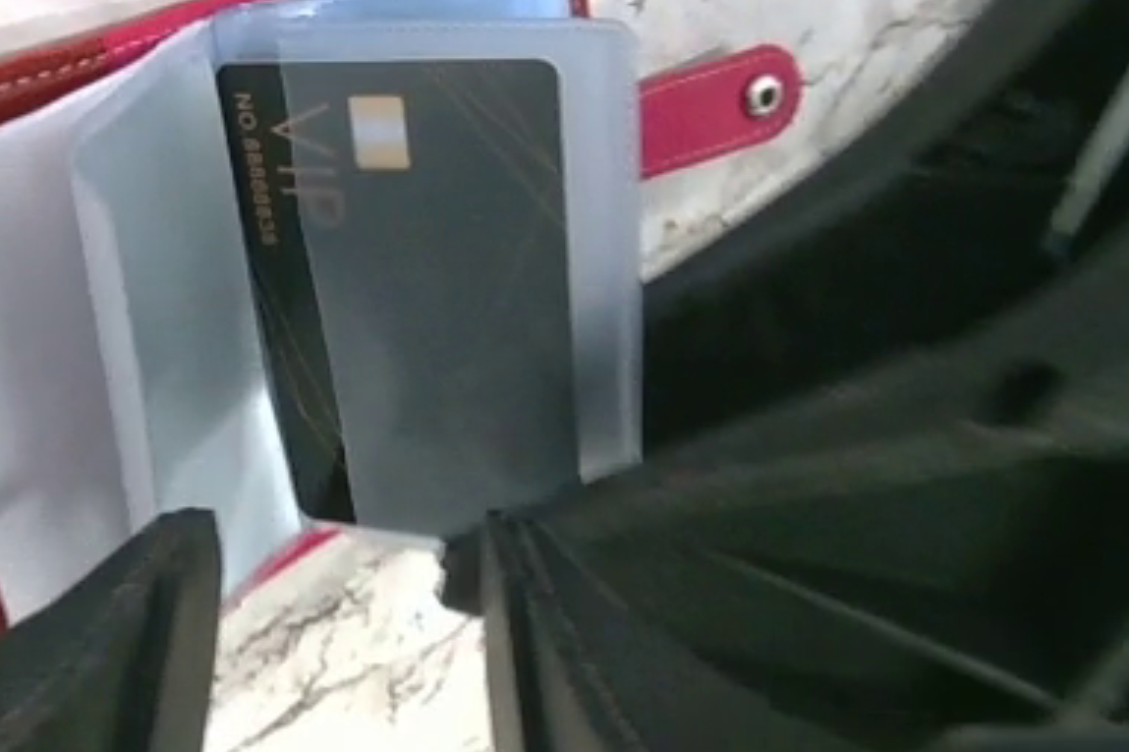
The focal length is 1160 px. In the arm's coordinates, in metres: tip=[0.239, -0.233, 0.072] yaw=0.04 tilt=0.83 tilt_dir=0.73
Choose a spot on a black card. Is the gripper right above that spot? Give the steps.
Black card: pixel (396, 181)
Spot straight below the gripper: (197, 446)
Error right in the picture ~ 0.029 m
Error up in the picture ~ 0.039 m
Picture right, in the arm's axes = (cos(yaw), sin(yaw)) = (cos(0.04), sin(0.04)) = (0.999, 0.040)
Picture up, in the arm's axes = (-sin(yaw), cos(yaw)) = (-0.040, 0.999)
Move = error right * picture right + error up * picture up = 0.029 * (0.999, 0.040) + 0.039 * (-0.040, 0.999) = (0.027, 0.040) m
Goal = tip + move = (0.239, -0.233) + (0.027, 0.040) = (0.266, -0.193) m
Length of the move = sqrt(0.027**2 + 0.040**2) = 0.048 m
Lined up (within 0.02 m)? 0.048 >= 0.02, so no
